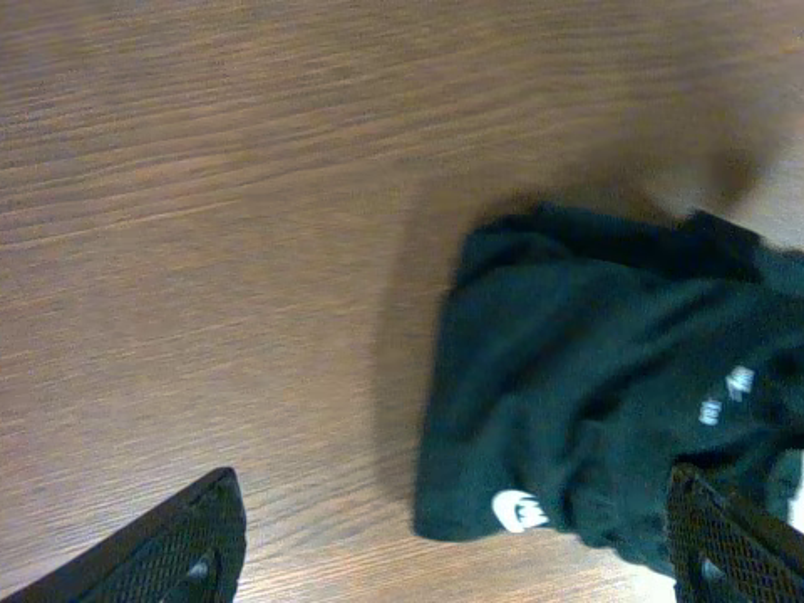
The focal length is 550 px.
Operator: In the image from the wrist camera, what shift lines the gripper up on the white logo near (515, 505)? I need it in inches.
Robot: The offset is 1.0 in right and 4.3 in down.
Operator: How much further along its pointing direction must the tool tip go to reach the level of the white logo near (515, 505)? I need it in inches.
Robot: That'd be 4.0 in.
Operator: Would lining up on the cloth near (652, 345) mean heading right? Yes or no?
Robot: Yes
Operator: Let me know the depth of the cloth near (652, 345). I need it in inches.
Robot: Approximately 8.2 in.
